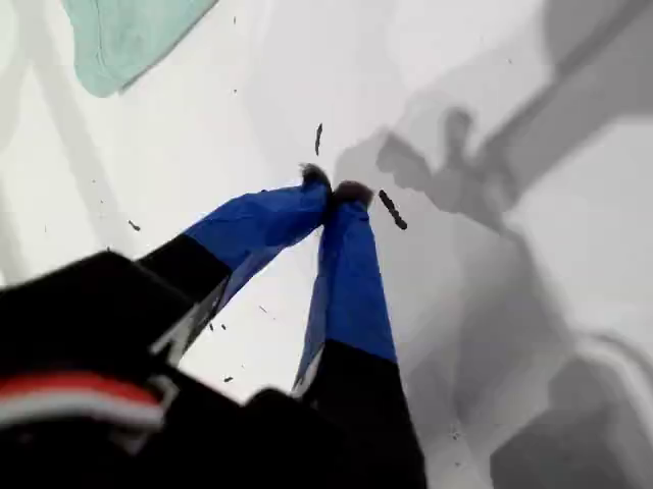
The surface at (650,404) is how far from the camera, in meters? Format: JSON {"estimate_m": 0.163}
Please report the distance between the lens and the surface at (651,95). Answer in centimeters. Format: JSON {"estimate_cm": 14.2}
